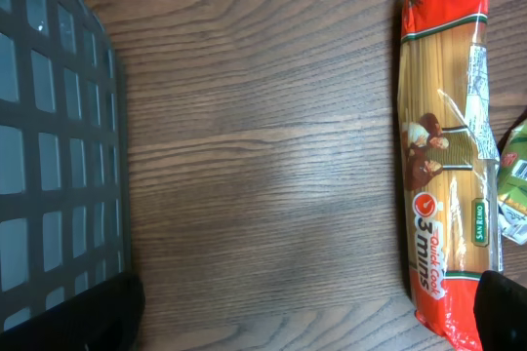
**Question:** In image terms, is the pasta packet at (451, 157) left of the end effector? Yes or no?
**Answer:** No

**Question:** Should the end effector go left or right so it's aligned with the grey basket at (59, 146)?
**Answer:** Left

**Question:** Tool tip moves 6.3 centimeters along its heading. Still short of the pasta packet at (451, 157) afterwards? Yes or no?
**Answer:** Yes

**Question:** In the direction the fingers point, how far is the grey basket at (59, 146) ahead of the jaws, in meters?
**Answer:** 0.066 meters

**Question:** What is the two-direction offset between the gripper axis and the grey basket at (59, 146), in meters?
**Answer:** 0.113 meters left / 0.020 meters up

